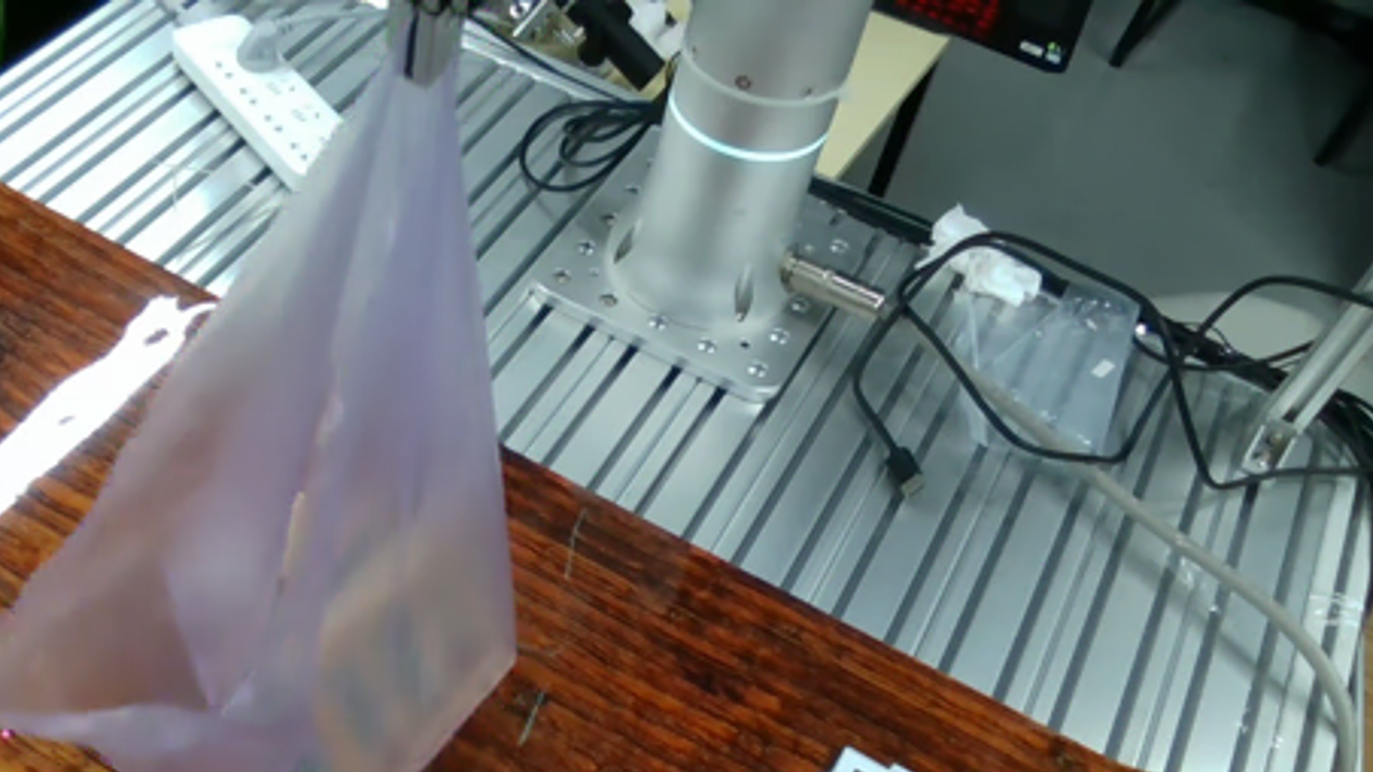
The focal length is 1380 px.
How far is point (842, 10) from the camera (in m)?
0.927
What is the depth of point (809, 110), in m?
0.989
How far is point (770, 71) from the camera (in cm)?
95.9
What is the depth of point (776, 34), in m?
0.940
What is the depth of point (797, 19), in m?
0.929
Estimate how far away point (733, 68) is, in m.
0.968
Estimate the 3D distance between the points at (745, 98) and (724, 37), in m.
0.045
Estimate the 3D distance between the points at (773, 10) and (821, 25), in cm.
3.5
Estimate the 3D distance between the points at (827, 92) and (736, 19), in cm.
8.9
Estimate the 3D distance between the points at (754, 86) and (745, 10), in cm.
5.3
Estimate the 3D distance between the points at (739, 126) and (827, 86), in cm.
6.6
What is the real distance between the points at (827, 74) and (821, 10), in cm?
5.5
